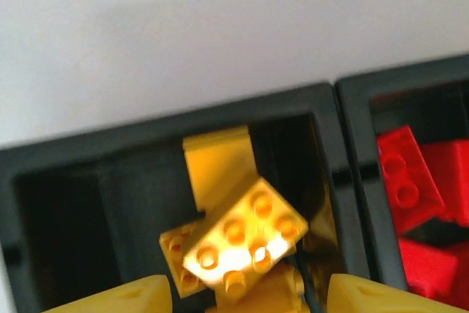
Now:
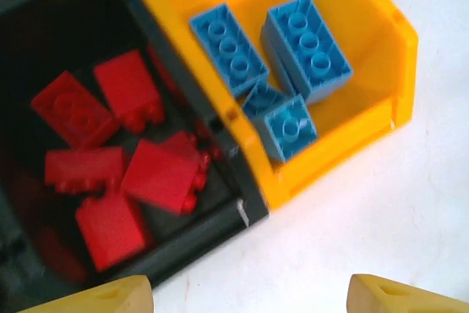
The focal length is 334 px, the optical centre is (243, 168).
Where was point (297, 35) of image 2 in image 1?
out of view
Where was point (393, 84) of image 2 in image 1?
out of view
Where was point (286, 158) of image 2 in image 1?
out of view
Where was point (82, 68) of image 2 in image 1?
[396, 112]
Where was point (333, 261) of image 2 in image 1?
out of view
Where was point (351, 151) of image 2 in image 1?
out of view
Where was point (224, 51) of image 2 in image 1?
out of view
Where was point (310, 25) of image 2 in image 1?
out of view
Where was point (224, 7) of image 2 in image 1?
out of view
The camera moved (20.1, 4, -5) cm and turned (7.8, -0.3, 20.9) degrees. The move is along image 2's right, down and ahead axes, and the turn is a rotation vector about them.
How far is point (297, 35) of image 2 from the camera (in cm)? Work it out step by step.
In image 1: out of view, so can't triangulate
Depth by eye: about 22.1 cm
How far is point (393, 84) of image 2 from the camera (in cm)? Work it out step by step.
In image 1: out of view, so can't triangulate
Depth by eye: about 21.4 cm
